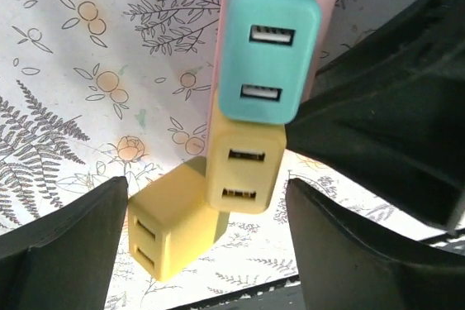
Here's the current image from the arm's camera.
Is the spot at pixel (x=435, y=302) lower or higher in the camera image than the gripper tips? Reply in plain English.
In the camera image, the spot at pixel (x=435, y=302) appears lower than the gripper tips.

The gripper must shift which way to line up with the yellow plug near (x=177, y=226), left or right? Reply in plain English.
Hmm, left.

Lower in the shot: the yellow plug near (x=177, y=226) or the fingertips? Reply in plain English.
In the shot, the yellow plug near (x=177, y=226) appears lower than the fingertips.

